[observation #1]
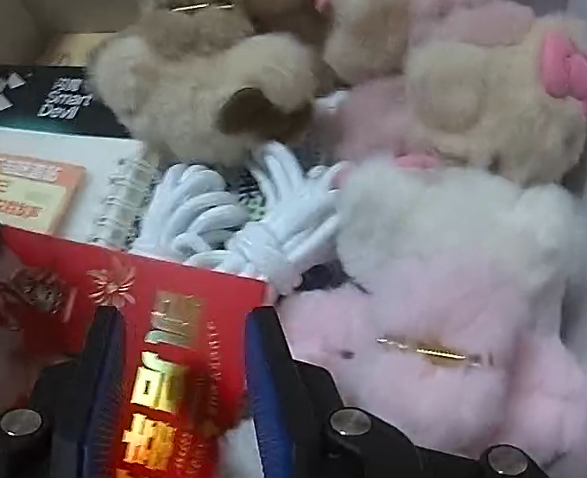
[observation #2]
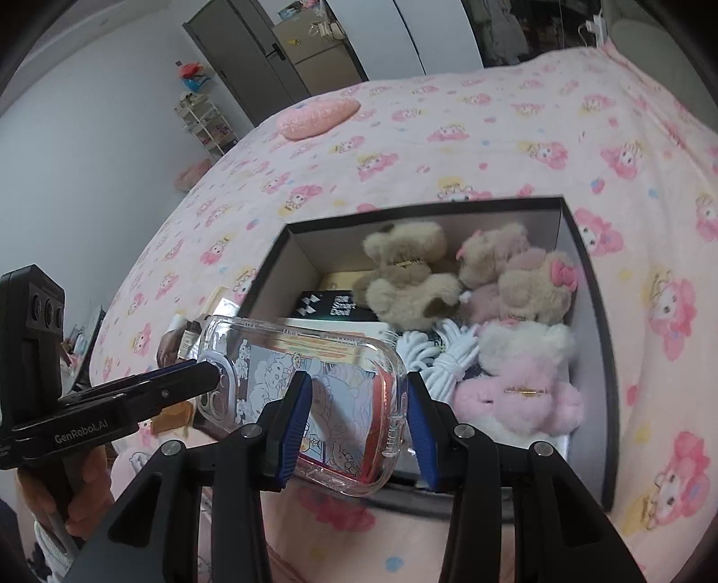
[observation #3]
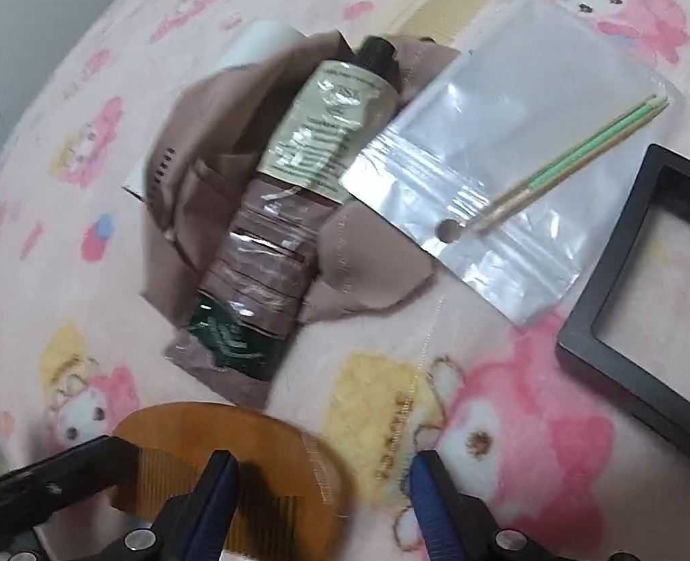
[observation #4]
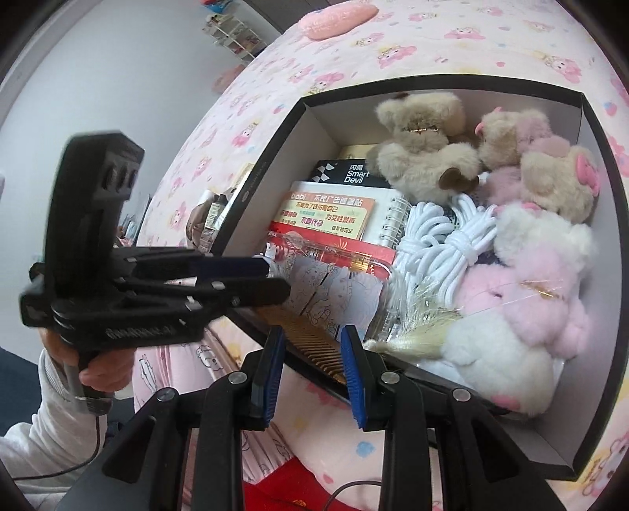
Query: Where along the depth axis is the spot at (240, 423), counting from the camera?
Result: About 6.5 centimetres.
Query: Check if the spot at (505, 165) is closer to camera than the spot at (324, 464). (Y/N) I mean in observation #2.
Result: N
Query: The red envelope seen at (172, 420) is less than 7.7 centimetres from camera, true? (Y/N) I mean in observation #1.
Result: N
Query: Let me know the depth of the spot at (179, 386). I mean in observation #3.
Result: 14.9 centimetres.
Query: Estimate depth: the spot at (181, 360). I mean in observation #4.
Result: Maybe 28.3 centimetres.
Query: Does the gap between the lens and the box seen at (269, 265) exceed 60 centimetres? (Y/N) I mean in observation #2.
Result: N
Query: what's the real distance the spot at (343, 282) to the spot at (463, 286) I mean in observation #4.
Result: Best guess: 8.3 centimetres.
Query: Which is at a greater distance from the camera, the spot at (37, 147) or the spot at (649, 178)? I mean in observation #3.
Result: The spot at (37, 147) is the more distant one.
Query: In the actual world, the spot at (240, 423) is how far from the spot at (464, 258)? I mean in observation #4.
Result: The distance is about 14.6 centimetres.
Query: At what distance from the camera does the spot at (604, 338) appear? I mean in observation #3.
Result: Its depth is about 9.3 centimetres.
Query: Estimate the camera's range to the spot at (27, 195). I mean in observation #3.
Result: I'd say 31.3 centimetres.
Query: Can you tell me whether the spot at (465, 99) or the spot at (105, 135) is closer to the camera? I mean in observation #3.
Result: The spot at (465, 99) is in front.
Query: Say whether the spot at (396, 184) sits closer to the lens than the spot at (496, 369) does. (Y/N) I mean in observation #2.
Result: N
